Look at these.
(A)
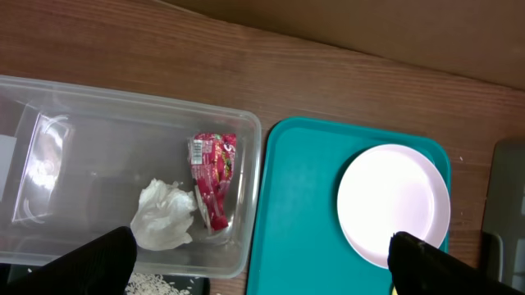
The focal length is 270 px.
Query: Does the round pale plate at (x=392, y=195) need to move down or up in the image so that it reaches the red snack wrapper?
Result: up
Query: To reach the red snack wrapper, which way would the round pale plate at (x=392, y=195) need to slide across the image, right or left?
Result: left
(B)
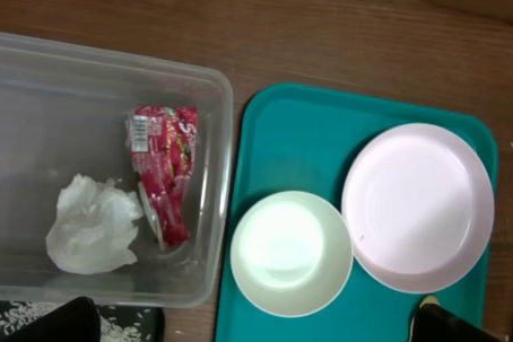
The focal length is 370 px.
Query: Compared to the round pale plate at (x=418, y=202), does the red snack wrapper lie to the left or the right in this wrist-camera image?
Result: left
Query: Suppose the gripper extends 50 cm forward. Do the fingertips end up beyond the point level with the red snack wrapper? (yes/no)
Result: Yes
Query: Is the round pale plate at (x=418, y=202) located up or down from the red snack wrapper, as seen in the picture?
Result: down
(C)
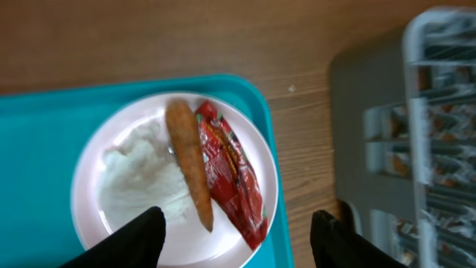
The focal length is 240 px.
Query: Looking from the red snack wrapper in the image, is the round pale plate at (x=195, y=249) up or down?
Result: down
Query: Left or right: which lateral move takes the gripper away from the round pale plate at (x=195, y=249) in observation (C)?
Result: right
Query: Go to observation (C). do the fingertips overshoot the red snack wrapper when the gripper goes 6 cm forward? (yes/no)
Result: No
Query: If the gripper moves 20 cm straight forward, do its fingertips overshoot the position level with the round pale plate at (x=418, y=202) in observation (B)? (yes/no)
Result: No
